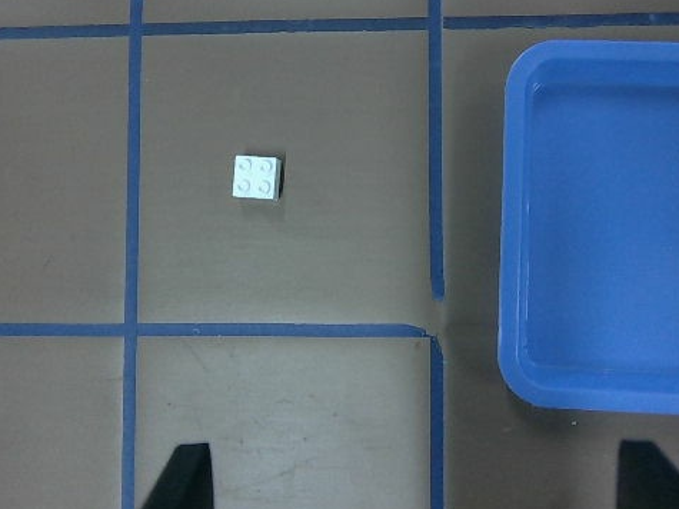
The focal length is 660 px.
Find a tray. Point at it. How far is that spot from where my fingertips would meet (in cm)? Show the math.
Where the fingertips would meet: pixel (418, 448), depth ≈ 16.0 cm
Tray: pixel (659, 245), depth ≈ 50.2 cm
Ahead = object depth - fingertip depth = 50.2 - 16.0 = 34.2 cm
Right of the fingertips ≈ 20.9 cm
Down from the fingertips ≈ -3.0 cm
Total distance = √(ahead² + right² + down²) = √(34.2² + 20.9² + (-3.0)²) = 40.2 cm
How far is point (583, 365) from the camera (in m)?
0.502
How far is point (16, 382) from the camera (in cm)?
53.2
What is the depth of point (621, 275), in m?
0.503
